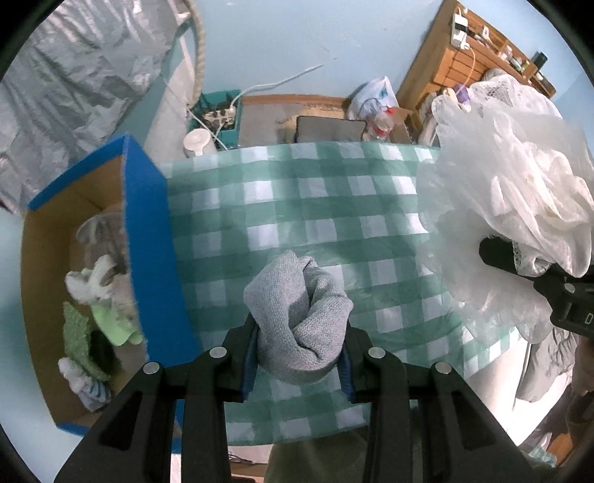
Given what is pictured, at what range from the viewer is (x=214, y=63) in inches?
32.10

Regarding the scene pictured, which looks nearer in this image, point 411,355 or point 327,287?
point 327,287

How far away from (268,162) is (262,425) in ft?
1.105

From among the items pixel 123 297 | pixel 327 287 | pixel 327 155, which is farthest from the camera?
pixel 327 155

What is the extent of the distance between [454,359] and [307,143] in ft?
1.255

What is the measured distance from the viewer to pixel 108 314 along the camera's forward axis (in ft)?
0.573

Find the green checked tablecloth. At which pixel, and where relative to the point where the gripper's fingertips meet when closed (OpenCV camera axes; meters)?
(297, 208), offset (0.004, -0.086, 0.147)

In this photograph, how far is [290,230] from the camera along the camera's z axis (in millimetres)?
270

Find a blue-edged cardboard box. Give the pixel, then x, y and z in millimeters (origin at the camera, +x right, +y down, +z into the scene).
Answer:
(149, 238), at (-140, -11, 186)

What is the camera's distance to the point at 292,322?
9.2cm

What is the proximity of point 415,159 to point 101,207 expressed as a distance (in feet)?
1.634

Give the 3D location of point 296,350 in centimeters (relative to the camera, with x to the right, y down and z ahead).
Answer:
(0.0, 3.9, 8.3)

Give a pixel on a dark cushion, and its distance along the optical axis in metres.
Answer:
[330, 128], 0.824 metres

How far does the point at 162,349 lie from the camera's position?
0.148 meters

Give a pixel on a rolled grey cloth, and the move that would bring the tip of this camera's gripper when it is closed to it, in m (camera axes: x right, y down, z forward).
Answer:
(297,316), offset (0.001, -0.006, -0.036)

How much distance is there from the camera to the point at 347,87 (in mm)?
1054

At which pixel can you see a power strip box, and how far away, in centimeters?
[219, 113], 101.8 centimeters

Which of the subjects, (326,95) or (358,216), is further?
(326,95)

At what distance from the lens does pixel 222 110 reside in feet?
3.368

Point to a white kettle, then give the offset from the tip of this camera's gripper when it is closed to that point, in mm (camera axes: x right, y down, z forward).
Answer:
(199, 143), offset (-390, -469, 668)

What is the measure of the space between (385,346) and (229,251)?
0.722ft

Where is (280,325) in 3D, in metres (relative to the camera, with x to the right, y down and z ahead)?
(-0.006, 0.030, 0.088)

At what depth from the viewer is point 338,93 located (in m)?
1.111
